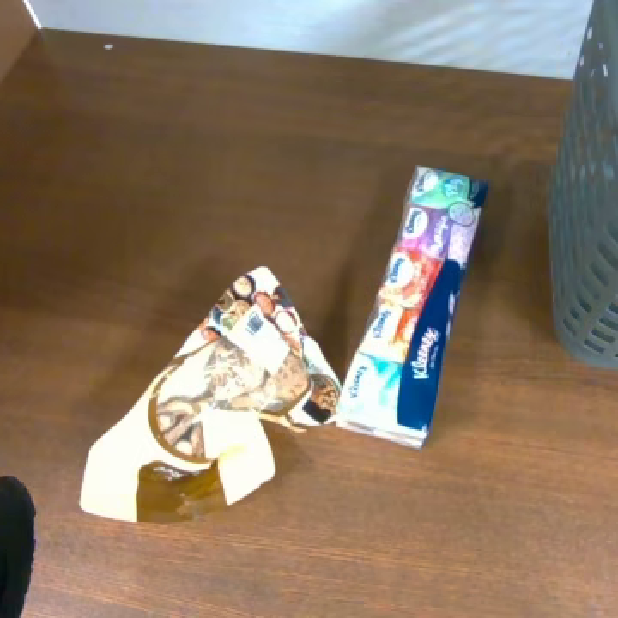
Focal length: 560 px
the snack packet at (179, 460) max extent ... 0.193 meters.
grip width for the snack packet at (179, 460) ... 0.119 meters.
